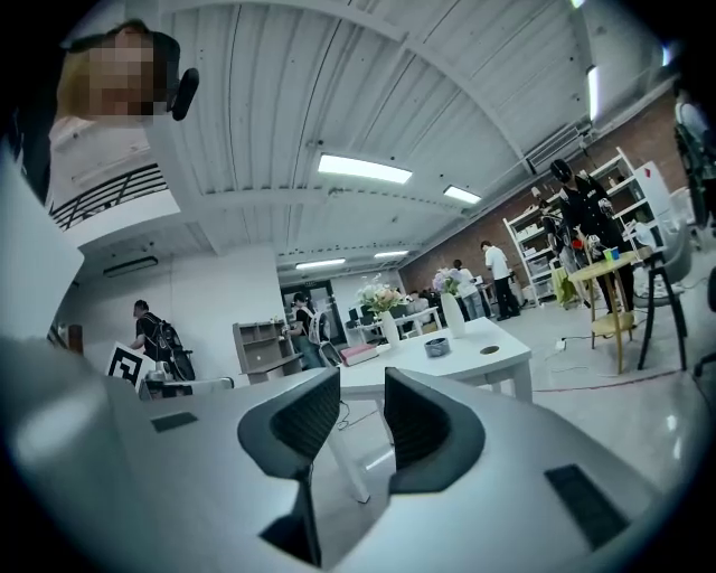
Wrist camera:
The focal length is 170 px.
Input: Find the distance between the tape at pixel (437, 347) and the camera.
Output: 54.3 cm
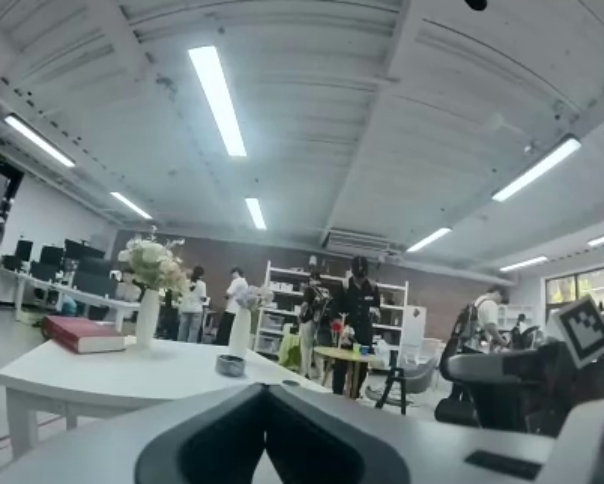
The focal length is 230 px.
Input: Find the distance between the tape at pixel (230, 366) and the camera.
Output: 56.0 cm
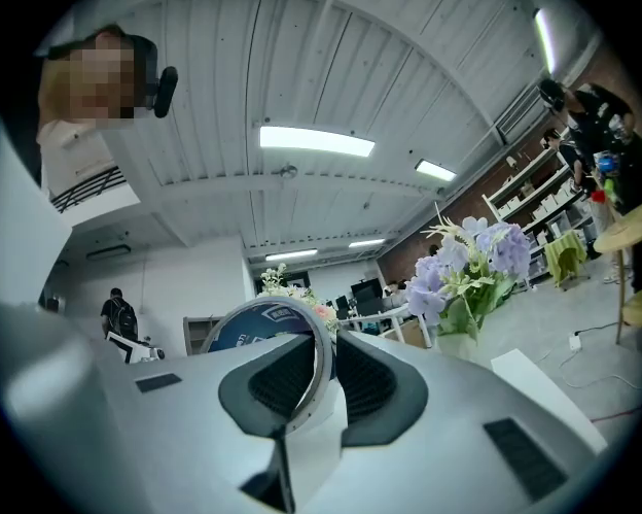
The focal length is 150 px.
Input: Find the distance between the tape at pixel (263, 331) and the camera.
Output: 12.3 cm
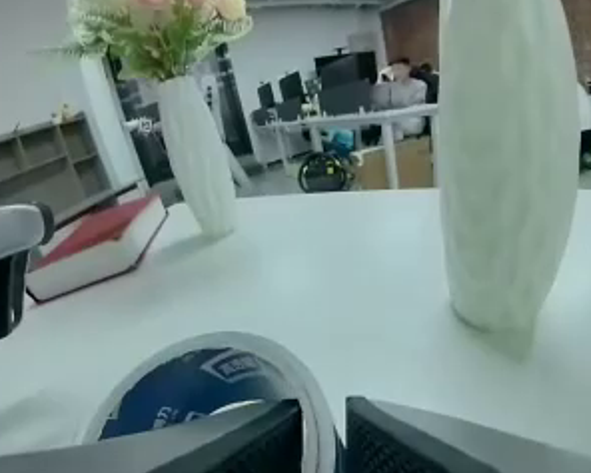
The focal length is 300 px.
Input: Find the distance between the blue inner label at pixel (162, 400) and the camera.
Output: 11.9 cm
